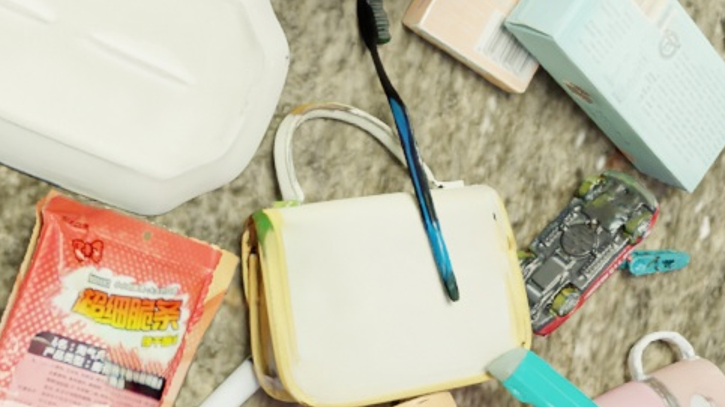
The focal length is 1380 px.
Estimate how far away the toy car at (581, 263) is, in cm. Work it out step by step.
Edge pixels: (652, 194), (532, 329)
Physical size ≈ 11.5 cm
Size in the image = √((652 - 532)² + (329 - 194)²) = 181 px
Distance from the camera = focal length × physical size / size in the image = 1380 × 11.5 / 181 = 87.7 cm
